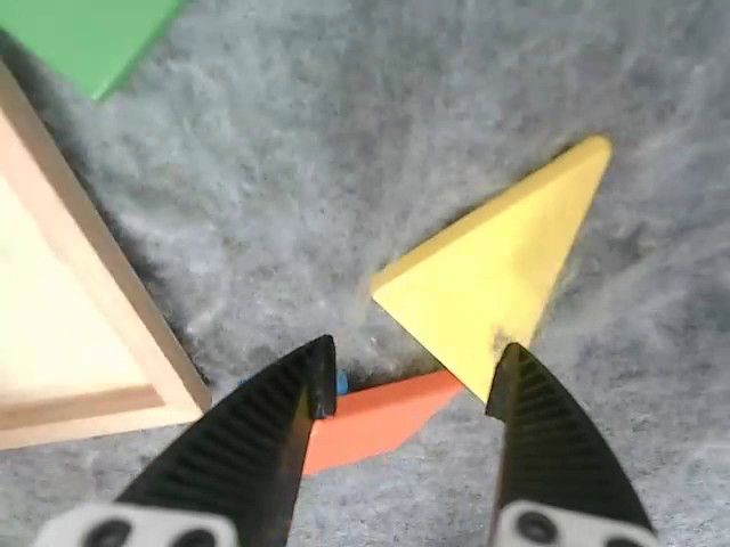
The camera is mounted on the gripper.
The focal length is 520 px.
(1) Find the distance between the spot at (688, 333) and the camera.
Solution: About 167 millimetres from the camera.
(2) distance from camera to the spot at (177, 247)?
Solution: Roughly 145 millimetres.
(3) distance camera the spot at (261, 287)
Solution: The spot at (261, 287) sits about 154 millimetres away.
(4) Which is further off, the spot at (672, 511) or the spot at (650, 130)?
Solution: The spot at (672, 511), by depth.
(5) Give the depth of the spot at (557, 381) relative to the camera.
Solution: I'd estimate 111 millimetres.
(6) What's the distance between the spot at (557, 381) and the spot at (261, 287)?
Solution: It comes to 85 millimetres.
